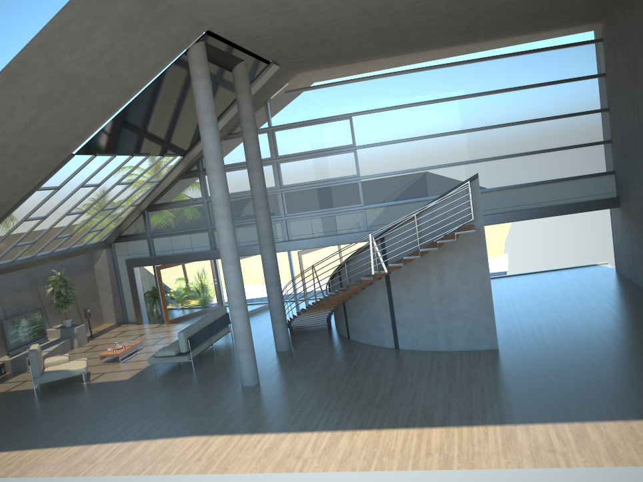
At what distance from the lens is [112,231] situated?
19.4 m

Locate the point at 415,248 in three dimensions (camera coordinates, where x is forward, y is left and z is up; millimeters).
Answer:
(12443, -1992, -155)

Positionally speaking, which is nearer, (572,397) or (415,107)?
(572,397)

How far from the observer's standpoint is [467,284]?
12.1 meters

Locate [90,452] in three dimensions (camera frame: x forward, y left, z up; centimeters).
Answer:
(990, 388, -356)

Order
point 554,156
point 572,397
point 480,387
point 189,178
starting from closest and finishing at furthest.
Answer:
point 572,397
point 480,387
point 554,156
point 189,178

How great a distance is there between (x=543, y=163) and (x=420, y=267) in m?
6.88

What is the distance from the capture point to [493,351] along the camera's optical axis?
475 inches

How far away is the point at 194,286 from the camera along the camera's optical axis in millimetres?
20243

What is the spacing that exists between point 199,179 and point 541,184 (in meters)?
10.4

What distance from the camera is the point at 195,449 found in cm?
940

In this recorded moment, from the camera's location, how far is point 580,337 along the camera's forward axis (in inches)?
478

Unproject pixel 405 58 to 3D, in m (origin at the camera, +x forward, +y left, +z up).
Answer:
(17.39, -2.47, 5.36)

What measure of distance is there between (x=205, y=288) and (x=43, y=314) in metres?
5.17

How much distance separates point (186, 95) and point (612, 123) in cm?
1160

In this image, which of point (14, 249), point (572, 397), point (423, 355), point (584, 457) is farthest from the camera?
point (14, 249)

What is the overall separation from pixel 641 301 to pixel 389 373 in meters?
6.88

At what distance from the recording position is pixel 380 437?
29.2 feet

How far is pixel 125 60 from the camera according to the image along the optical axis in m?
10.4

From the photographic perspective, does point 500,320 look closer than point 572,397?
No

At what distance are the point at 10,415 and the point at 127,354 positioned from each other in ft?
12.1

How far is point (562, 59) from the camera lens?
16.7 metres

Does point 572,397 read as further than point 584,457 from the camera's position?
Yes
